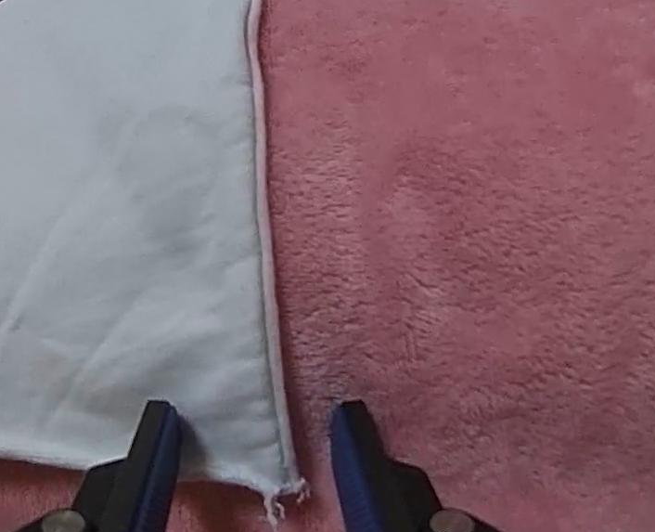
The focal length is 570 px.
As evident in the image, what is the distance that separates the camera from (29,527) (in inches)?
2.71

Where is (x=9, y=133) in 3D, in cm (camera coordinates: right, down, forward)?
(-10.3, -4.5, 16.2)

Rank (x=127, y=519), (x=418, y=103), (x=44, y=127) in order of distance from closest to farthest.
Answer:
(x=127, y=519) < (x=418, y=103) < (x=44, y=127)

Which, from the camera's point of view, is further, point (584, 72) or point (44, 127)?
point (44, 127)

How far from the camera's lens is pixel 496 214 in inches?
4.28

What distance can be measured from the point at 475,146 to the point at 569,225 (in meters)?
0.026

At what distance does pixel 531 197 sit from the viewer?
4.23 inches

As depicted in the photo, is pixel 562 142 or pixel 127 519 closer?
pixel 127 519

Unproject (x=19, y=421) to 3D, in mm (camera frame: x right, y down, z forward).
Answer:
(-77, 40, 125)

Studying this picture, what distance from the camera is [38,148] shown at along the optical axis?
15.3 cm

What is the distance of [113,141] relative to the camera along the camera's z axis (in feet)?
0.467

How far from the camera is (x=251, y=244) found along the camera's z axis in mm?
118

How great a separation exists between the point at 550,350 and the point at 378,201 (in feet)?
0.153

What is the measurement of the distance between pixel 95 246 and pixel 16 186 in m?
0.045

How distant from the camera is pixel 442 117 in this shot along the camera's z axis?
120 mm

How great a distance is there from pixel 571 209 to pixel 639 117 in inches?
1.07

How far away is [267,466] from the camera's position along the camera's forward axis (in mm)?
107

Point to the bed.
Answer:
(622,92)
